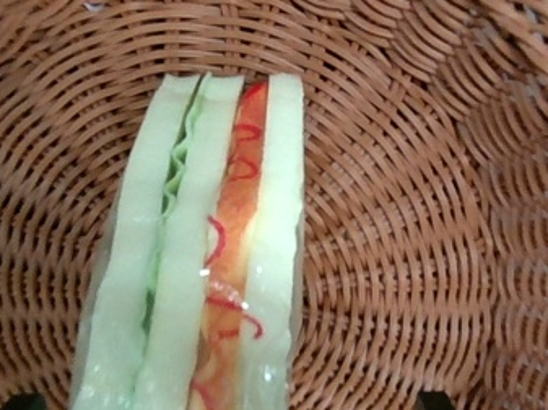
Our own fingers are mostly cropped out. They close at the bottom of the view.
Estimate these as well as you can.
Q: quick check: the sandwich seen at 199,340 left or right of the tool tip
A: left
